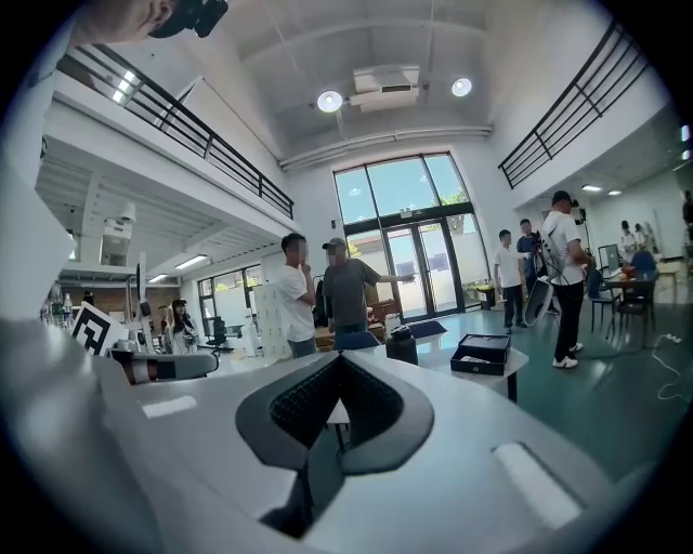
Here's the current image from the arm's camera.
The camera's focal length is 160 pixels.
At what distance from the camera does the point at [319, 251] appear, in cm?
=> 398.5
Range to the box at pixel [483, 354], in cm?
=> 58.0
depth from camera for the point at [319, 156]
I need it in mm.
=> 3774
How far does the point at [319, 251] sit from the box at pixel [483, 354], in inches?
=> 147.2
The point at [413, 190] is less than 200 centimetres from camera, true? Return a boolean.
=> False
